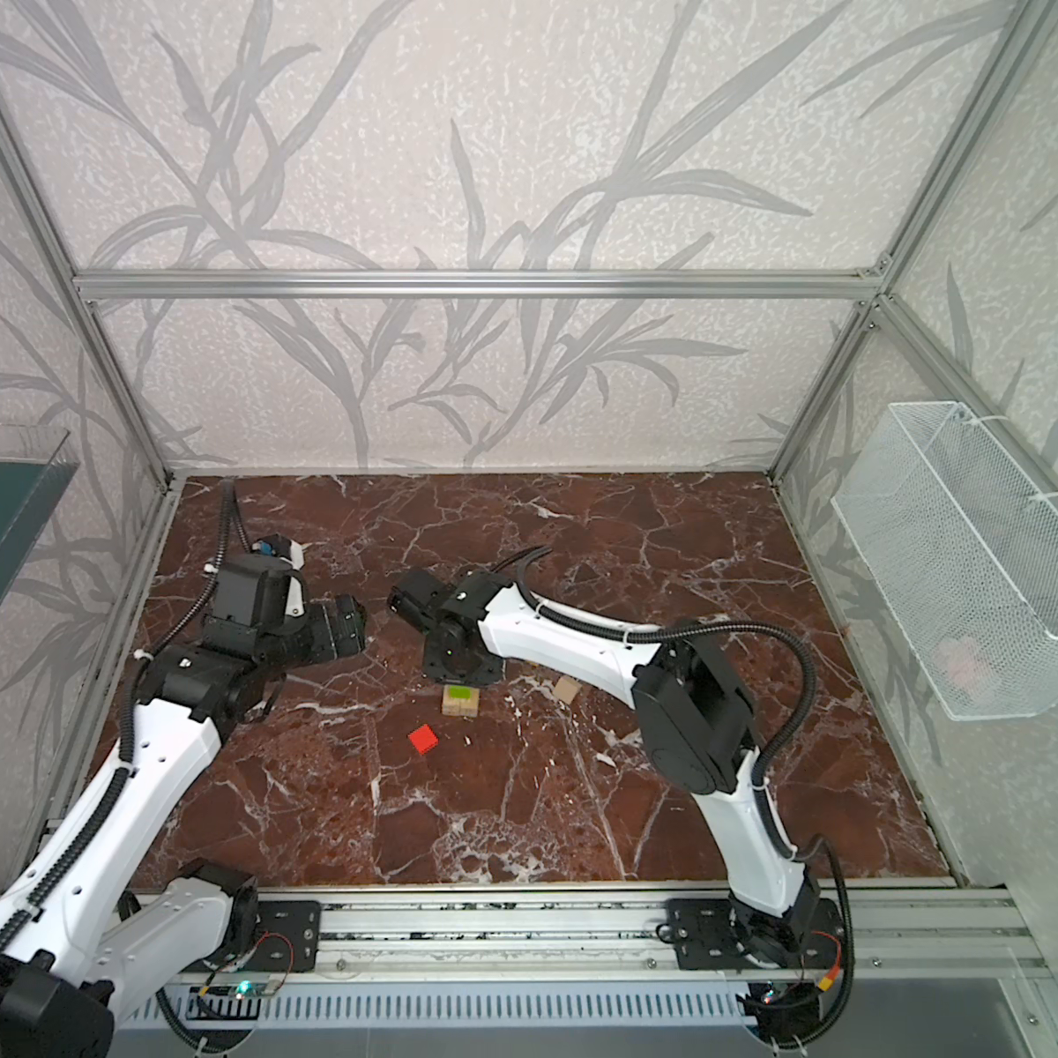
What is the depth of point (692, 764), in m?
0.537
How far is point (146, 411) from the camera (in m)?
1.162
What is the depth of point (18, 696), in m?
0.879
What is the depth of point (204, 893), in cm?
62.7
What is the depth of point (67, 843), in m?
0.430
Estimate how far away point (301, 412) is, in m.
1.178
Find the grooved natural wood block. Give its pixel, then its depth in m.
(456, 700), 0.913 m
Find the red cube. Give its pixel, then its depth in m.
(423, 737), 0.904 m
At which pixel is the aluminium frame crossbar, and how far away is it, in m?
(87, 285), 0.956 m
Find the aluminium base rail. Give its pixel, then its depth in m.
(508, 932), 0.766 m
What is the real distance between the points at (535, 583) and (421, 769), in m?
0.365
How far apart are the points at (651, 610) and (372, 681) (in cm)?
45.9
